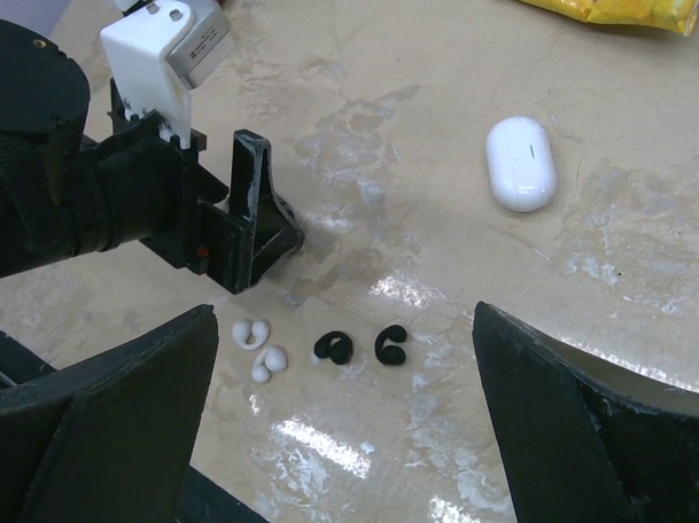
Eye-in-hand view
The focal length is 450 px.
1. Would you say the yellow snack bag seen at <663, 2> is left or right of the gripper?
right
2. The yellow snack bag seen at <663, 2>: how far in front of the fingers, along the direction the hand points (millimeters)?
Close to 205 mm.
